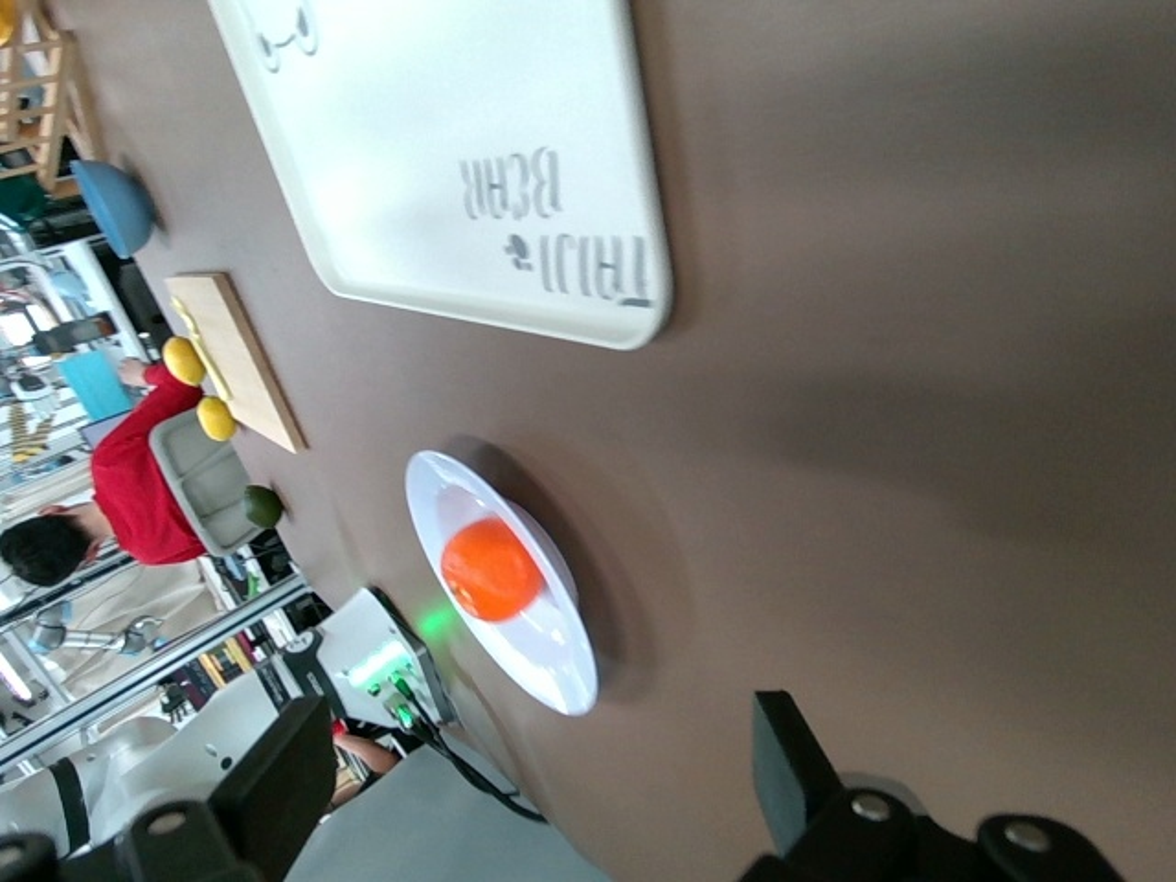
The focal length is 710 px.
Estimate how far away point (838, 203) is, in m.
0.219
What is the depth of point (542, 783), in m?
0.799
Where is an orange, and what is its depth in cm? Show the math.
Position in the image: (491, 577)
Edges: (461, 530), (516, 613)
Span in the image = sqrt((516 - 461)^2 + (613 - 530)^2) = 100 px
Actual span ≈ 6.8 cm
Distance = focal length * actual span / span in the image = 710 * 6.8 / 100 = 48.3 cm
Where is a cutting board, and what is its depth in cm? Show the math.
Position in the image: (254, 399)
Edges: (194, 274), (279, 445)
Span in the image = sqrt((279 - 194)^2 + (445 - 274)^2) = 191 px
Actual span ≈ 24.3 cm
Distance = focal length * actual span / span in the image = 710 * 24.3 / 191 = 90.3 cm
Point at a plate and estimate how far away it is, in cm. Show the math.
Position in the image: (541, 647)
Edges: (422, 452), (590, 705)
Span in the image = sqrt((590 - 422)^2 + (705 - 452)^2) = 304 px
Actual span ≈ 20.9 cm
Distance = focal length * actual span / span in the image = 710 * 20.9 / 304 = 48.8 cm
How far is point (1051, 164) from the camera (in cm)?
17.3
